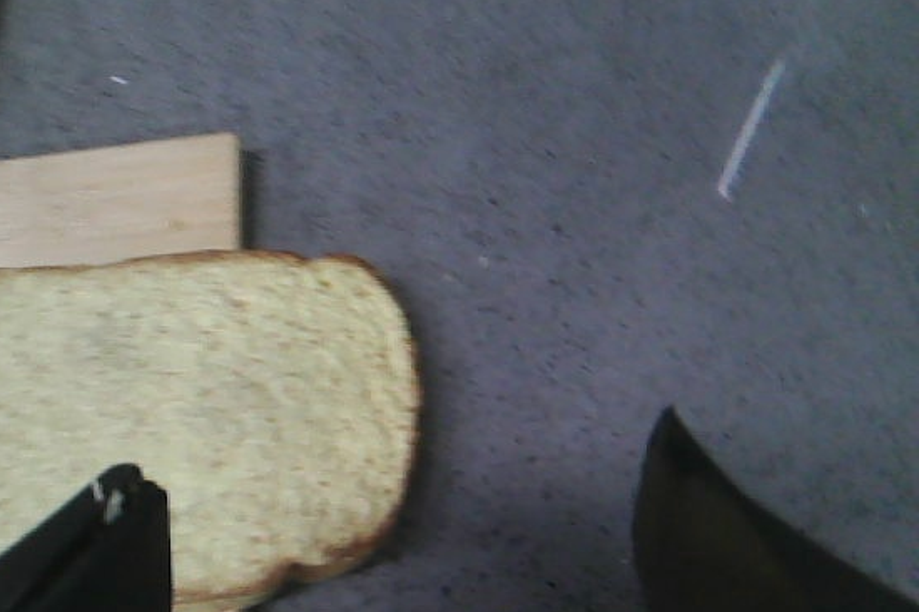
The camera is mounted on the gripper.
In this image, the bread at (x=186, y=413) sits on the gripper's left.
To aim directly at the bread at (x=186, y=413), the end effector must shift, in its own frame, down.
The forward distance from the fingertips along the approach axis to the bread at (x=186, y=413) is 13 centimetres.
